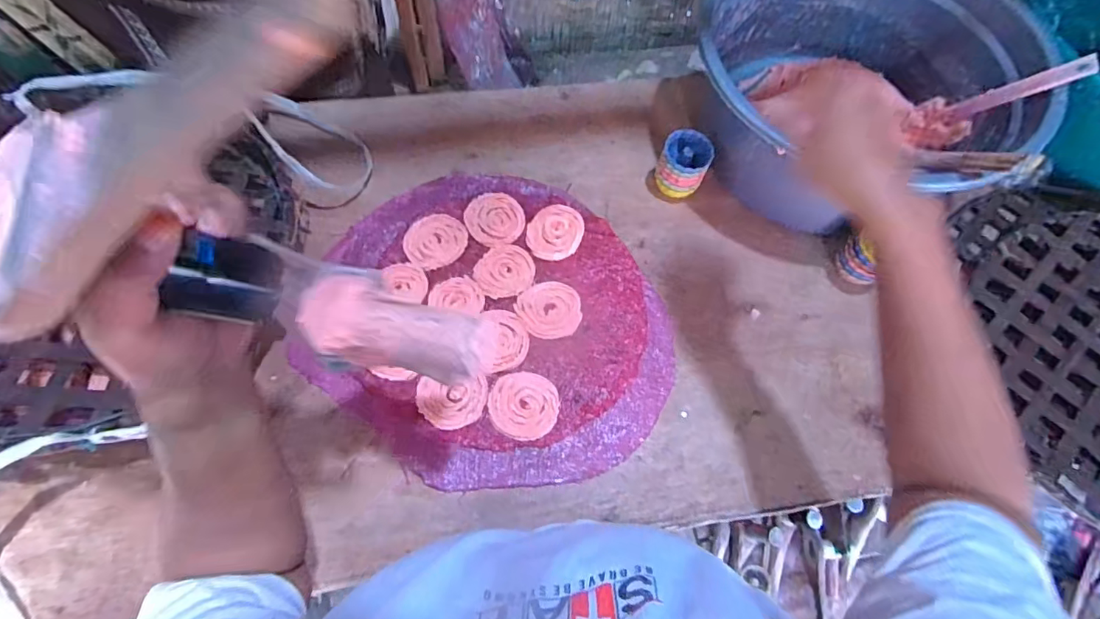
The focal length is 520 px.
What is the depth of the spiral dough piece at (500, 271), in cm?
65.5
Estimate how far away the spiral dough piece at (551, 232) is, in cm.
67.6
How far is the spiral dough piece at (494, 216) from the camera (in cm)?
68.1
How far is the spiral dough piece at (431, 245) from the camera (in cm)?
66.6
